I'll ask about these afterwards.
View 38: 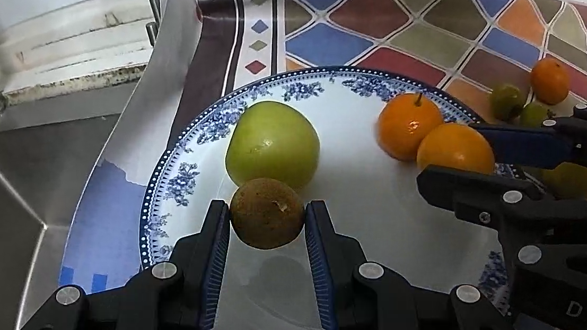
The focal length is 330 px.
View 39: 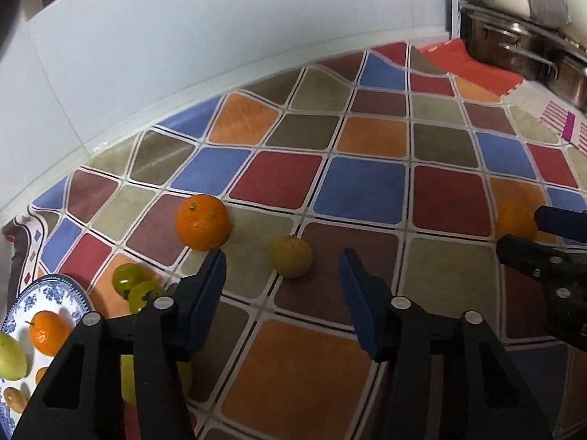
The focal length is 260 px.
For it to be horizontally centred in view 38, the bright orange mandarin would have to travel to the left.
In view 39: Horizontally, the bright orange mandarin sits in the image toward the left.
